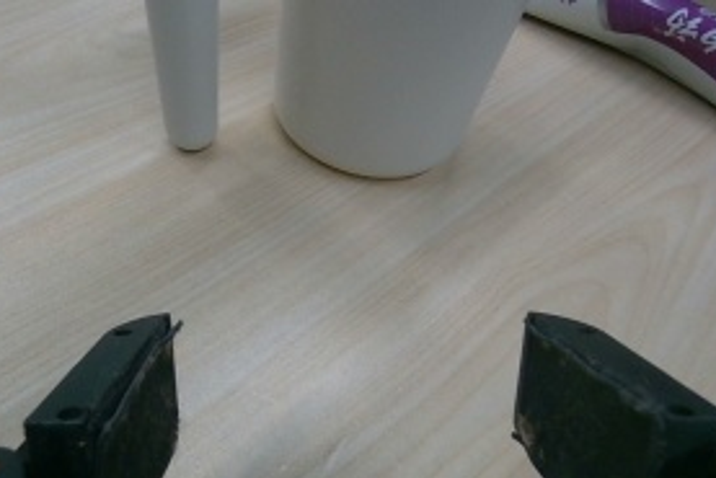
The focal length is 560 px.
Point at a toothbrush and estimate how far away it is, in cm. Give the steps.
Pixel: (192, 127)
Endpoints: (159, 77), (215, 71)
Span in pixels = sqrt((215 - 159)^2 + (77 - 71)^2) = 56 px
Actual span ≈ 1.7 cm
Distance from the camera = focal length * actual span / span in pixels = 560 * 1.7 / 56 = 17.0 cm
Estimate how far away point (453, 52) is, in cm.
15.5
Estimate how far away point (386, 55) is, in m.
0.15
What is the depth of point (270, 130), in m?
0.20
